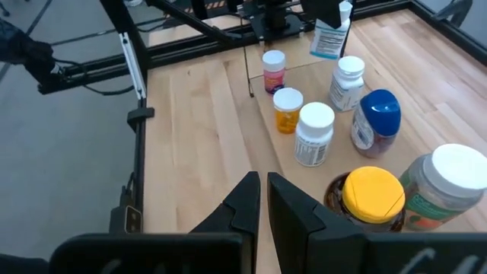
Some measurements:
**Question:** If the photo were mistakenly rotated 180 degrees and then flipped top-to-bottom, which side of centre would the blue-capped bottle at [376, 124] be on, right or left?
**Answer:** left

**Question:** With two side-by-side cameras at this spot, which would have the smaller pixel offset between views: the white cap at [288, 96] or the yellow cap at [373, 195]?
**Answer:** the white cap

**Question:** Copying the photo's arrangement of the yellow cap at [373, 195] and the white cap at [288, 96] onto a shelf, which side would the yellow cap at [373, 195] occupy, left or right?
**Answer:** right

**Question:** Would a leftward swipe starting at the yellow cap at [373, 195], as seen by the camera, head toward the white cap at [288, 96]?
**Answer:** yes

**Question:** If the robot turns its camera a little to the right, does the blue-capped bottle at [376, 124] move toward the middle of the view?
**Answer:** yes

